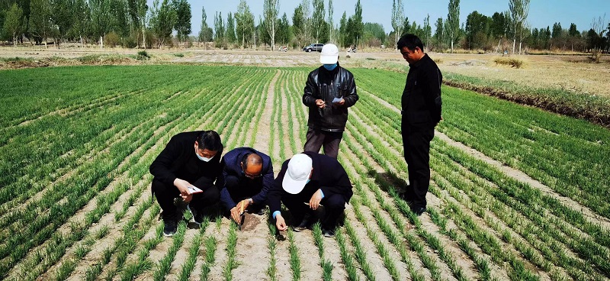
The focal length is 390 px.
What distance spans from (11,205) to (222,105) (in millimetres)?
8697

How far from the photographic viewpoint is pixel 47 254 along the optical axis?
11.8 feet

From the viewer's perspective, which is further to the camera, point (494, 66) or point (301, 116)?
point (494, 66)

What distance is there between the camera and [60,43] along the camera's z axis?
230ft

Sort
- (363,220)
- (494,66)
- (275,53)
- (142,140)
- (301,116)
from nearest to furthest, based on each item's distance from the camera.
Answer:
1. (363,220)
2. (142,140)
3. (301,116)
4. (494,66)
5. (275,53)

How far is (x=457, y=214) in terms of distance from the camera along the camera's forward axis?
4.70 m

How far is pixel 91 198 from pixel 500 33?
3067 inches

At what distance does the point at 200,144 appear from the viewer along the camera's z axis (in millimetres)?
3758

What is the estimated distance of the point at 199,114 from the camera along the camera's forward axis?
1117cm

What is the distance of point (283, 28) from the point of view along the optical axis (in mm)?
72375

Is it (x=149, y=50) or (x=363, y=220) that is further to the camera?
(x=149, y=50)

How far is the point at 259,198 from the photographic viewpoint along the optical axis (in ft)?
14.2

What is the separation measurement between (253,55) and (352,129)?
4235 centimetres

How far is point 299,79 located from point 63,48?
1880 inches

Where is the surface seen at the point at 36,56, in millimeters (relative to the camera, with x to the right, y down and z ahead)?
(-24281, -7612, 35531)

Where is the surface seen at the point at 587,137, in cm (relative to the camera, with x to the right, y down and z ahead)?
(640, -8, 891)

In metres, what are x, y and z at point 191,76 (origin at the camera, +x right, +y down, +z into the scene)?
(-6.59, -3.68, 22.75)

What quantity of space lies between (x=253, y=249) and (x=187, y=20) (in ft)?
247

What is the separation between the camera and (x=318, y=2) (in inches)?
2709

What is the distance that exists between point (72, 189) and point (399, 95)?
12895 millimetres

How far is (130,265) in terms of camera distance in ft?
11.3

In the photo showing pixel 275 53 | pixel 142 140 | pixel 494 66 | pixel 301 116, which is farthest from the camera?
pixel 275 53

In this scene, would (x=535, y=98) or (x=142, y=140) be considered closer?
(x=142, y=140)
